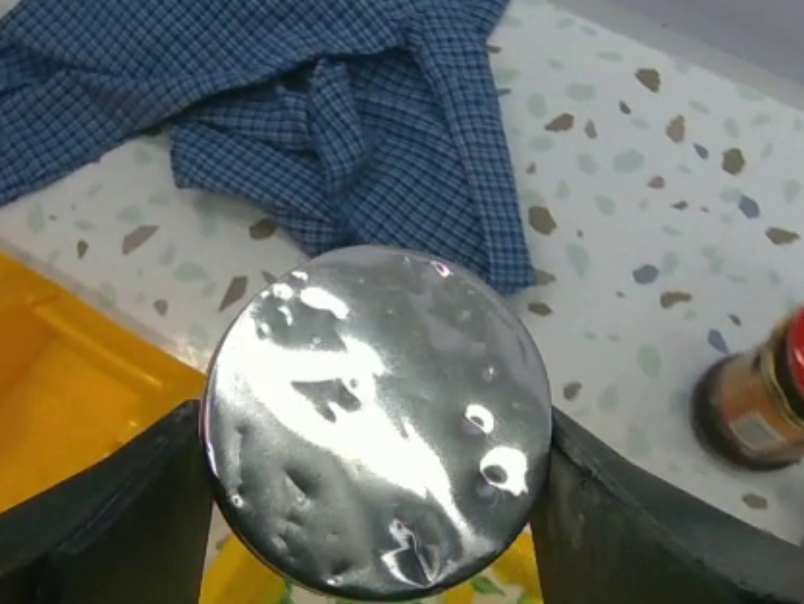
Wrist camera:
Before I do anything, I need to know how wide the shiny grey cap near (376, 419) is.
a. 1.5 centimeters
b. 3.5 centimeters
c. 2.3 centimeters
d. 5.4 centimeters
d. 5.4 centimeters
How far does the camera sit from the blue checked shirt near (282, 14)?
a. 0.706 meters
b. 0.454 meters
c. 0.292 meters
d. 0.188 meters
b. 0.454 meters
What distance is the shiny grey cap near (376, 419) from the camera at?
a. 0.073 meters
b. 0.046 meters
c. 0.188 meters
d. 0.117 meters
d. 0.117 meters
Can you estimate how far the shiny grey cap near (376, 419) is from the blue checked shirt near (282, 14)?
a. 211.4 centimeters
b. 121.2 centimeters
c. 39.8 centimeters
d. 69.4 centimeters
c. 39.8 centimeters
